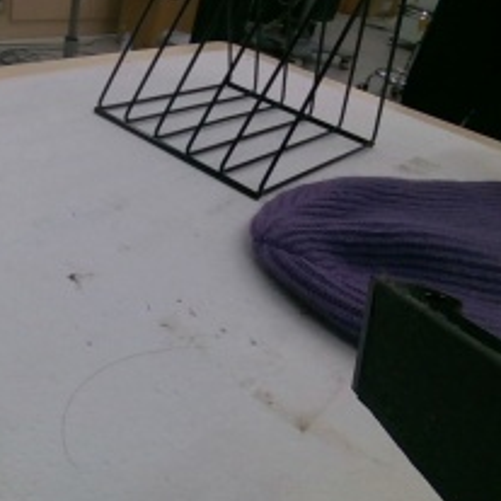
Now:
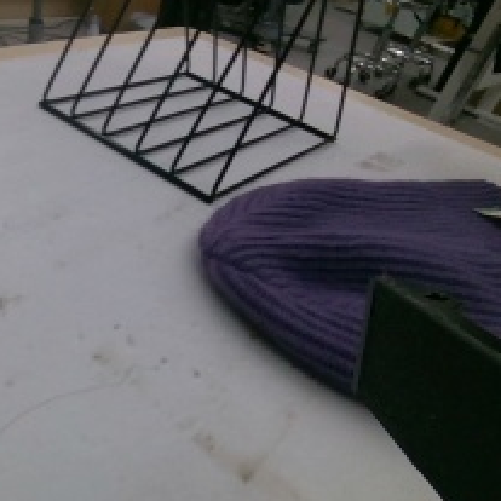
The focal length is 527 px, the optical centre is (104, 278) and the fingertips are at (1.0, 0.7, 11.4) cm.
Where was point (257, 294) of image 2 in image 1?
[307, 273]
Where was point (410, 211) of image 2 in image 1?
[448, 208]
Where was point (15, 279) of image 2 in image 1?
[87, 259]
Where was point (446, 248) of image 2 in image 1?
[484, 239]
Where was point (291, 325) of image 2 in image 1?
[340, 301]
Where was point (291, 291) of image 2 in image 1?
[339, 272]
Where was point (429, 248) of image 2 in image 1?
[468, 238]
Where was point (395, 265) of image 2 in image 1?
[436, 251]
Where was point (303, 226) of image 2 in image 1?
[348, 217]
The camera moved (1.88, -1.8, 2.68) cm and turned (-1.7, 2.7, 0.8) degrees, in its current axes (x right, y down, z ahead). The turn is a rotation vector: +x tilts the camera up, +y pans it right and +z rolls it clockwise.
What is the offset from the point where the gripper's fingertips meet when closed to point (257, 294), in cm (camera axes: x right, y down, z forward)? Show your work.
Match in image 1: (307, 273)
Lens distortion: small
Without the rotation = (307, 273) rotated by (1.7, -2.7, -0.8) degrees = (279, 255)
Parallax in y = 255 - 294 = -39 px
Pixels from centre = 255 - 278 = -23 px
Depth = (focal length * move down - pixels from centre * move ahead) / parallax = (527 * (-1.8) - (-23) * 2.68) / (-39) = (-948.6 - (-61.64)) / (-39) = -886.96 / (-39) = 22.7 cm
Right of the camera = (x - centre x) * depth / focal length = (257 - 104) * 22.7 / 527 = 6.6 cm
Down from the camera = (y - centre y) * depth / focal length = (294 - 278) * 22.7 / 527 = 0.7 cm
Offset = (right, down, depth) - fingertips = (6.6, 0.7, 22.7) - (1.0, 0.7, 11.4) = (5.6, 0.0, 11.3) cm
Would the fingertips close on that exact spot? no
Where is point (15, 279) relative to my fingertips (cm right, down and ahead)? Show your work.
Match in image 1: (87, 259)
Lens distortion: small
Without the rotation = (87, 259) rotated by (1.7, -2.7, -0.8) degrees = (62, 244)
Parallax in x = 62 - 15 = 47 px
Pixels from centre = 62 - 104 = -42 px
Depth = (focal length * move right - pixels from centre * move ahead) / parallax = (527 * 1.88 - (-42) * 2.68) / 47 = (990.76 - (-112.56)) / 47 = 1103.32 / 47 = 23.5 cm
Right of the camera = (x - centre x) * depth / focal length = (15 - 104) * 23.5 / 527 = -4.0 cm
Down from the camera = (y - centre y) * depth / focal length = (279 - 278) * 23.5 / 527 = 0.0 cm
Offset = (right, down, depth) - fingertips = (-4.0, 0.0, 23.5) - (1.0, 0.7, 11.4) = (-5.0, -0.7, 12.1) cm
Would the fingertips close on that exact spot? no
